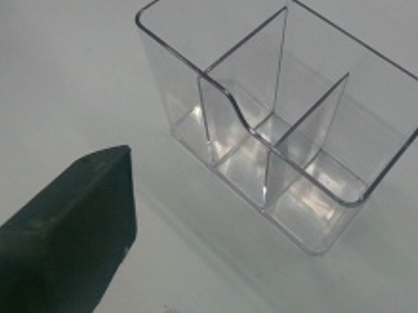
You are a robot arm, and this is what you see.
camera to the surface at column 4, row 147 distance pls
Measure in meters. 0.285m
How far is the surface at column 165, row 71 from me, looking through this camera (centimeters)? 19.6cm
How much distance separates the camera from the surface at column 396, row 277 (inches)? 8.9in
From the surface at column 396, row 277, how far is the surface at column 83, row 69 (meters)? 0.251m
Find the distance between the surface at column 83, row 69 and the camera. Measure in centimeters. 31.1cm
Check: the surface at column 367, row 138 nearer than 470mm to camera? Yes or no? yes
